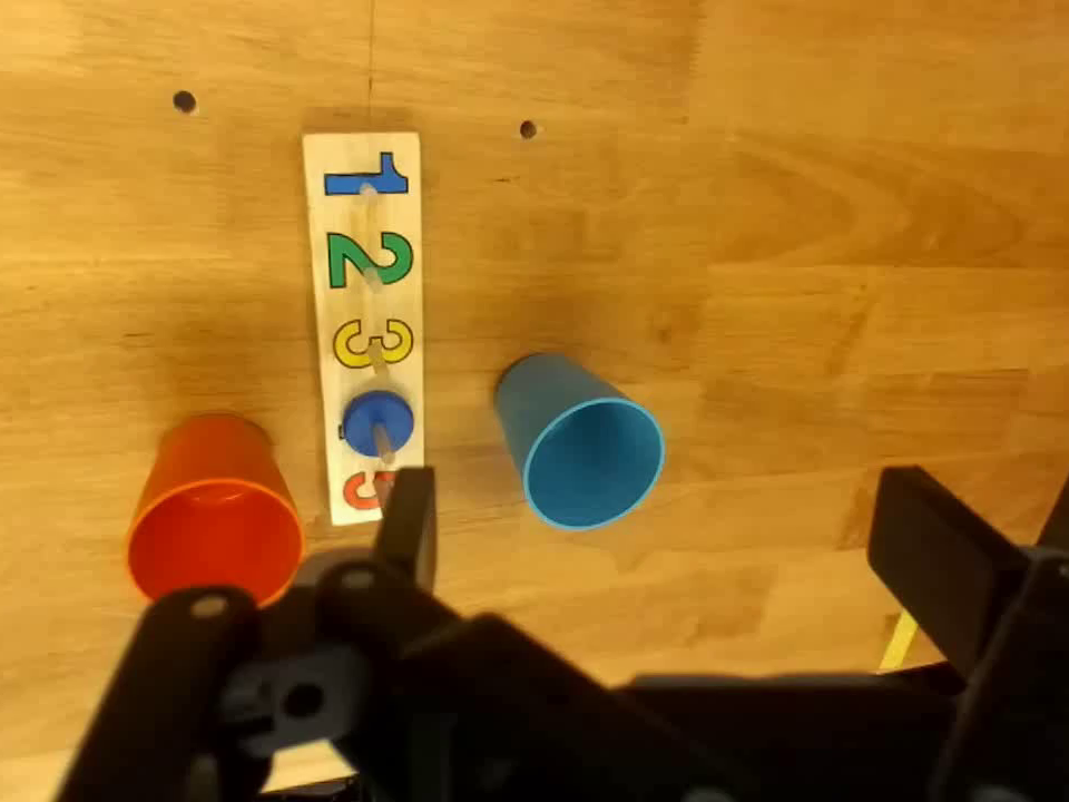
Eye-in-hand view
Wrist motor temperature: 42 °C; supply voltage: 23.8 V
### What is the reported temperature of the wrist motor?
42 °C

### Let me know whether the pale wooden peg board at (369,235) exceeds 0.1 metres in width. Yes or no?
no

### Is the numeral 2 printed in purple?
No, it is green.

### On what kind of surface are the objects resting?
The objects are resting on a wooden surface.

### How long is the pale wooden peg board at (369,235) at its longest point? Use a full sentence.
The longest visible dimension of the pale wooden peg board at (369,235) is 0.215 metres.

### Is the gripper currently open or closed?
The gripper is open.

